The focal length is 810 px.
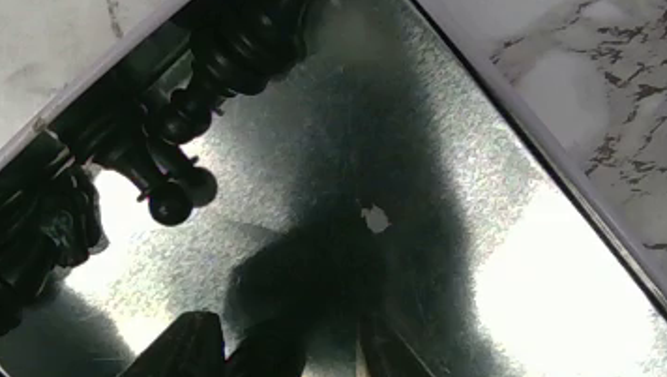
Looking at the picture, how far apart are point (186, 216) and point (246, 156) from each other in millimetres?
16

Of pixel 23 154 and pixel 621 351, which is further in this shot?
pixel 621 351

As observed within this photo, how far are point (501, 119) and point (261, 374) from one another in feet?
0.22

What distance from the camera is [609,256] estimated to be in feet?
0.52

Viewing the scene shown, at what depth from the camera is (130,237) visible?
16.1cm

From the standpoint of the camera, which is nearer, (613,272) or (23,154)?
(23,154)

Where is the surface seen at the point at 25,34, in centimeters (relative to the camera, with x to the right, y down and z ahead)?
(-5.9, -2.9, 15.6)

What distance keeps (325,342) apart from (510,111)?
58mm

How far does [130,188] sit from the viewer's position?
0.522 feet

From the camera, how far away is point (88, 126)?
0.14m

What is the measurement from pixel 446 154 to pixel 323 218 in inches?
1.05

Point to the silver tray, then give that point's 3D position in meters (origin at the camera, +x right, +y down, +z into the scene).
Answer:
[587,259], at (0.049, 0.014, 0.158)

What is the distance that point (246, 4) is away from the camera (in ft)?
0.45

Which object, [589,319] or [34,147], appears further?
[589,319]

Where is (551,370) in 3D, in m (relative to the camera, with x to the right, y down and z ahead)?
(0.044, 0.037, 0.163)

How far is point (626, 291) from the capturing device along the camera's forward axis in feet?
0.52

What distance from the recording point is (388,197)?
0.515 feet

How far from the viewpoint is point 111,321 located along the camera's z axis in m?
0.17
